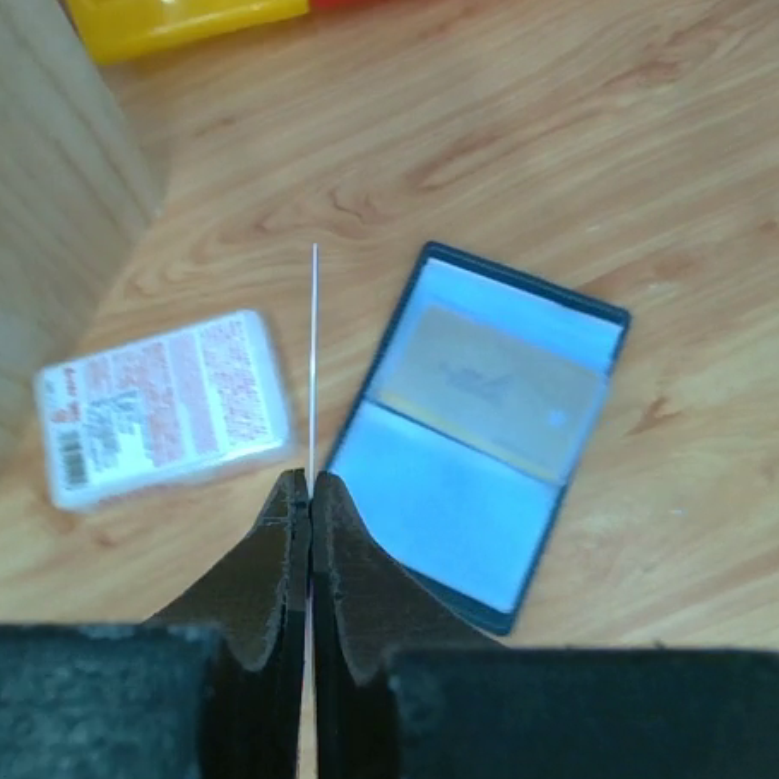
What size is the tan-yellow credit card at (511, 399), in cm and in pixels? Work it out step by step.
True size ≈ 8.8 cm
Edges: (403, 351), (585, 432)
Size in pixels = sqrt((585 - 403)^2 + (432 - 351)^2) = 199 px
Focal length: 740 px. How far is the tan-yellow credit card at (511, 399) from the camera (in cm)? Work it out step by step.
Distance from the camera = focal length * true size / size in pixels = 740 * 8.8 / 199 = 32.7 cm
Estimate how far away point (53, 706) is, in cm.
3.1
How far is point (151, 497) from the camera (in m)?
0.351
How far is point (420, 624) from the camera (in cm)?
7.7
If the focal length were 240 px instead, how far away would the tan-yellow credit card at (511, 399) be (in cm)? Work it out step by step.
Distance from the camera = focal length * true size / size in pixels = 240 * 8.8 / 199 = 10.6 cm
